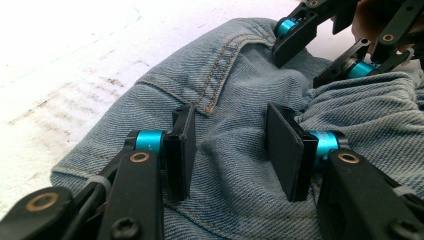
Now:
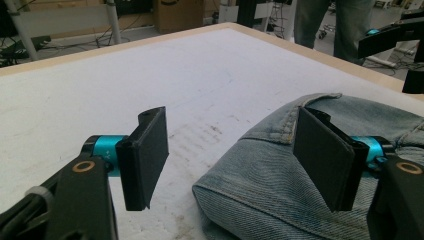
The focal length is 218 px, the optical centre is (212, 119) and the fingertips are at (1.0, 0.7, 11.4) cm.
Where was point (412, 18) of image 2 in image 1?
out of view
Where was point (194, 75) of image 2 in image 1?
[87, 16]
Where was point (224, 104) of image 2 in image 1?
[129, 48]
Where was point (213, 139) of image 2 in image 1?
[110, 96]
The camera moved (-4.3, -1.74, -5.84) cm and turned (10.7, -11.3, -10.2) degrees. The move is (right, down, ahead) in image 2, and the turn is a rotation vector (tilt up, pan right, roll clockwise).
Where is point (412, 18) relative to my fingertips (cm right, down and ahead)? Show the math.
Match in image 1: out of view, so can't triangulate
Estimated depth ≈ 21.7 cm
Right of the camera ≈ 20.1 cm
Down from the camera ≈ -10.2 cm
From the fingertips = (right, down, depth) − fingertips = (20.1, -10.2, 21.7) − (1.0, 0.7, 11.4) = (19.1, -10.9, 10.3) cm
Between the fingers? no
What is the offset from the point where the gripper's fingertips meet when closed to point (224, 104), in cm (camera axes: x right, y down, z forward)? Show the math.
Match in image 1: (129, 48)
Lens distortion: small
With the camera's turn undone = (129, 48) rotated by (-10.7, 11.3, 10.2) degrees = (187, 84)
Disparity in x = 187 − 224 = -37 px
Pixels from centre = 187 − 212 = -25 px
Depth = (focal length × move right − pixels from centre × move ahead) ÷ disparity = (218 × (-4.3) − (-25) × (-5.84)) ÷ (-37) = (-937.4 − 146) ÷ (-37) = -1083.4 ÷ (-37) = 29.3 cm
Right of the camera = (x − centre x) × depth ÷ focal length = (224 − 212) × 29.3 ÷ 218 = 1.6 cm
Down from the camera = (y − centre y) × depth ÷ focal length = (104 − 119) × 29.3 ÷ 218 = -2.0 cm
From the fingertips = (right, down, depth) − fingertips = (1.6, -2.0, 29.3) − (1.0, 0.7, 11.4) = (0.6, -2.7, 17.9) cm
Between the fingers? no
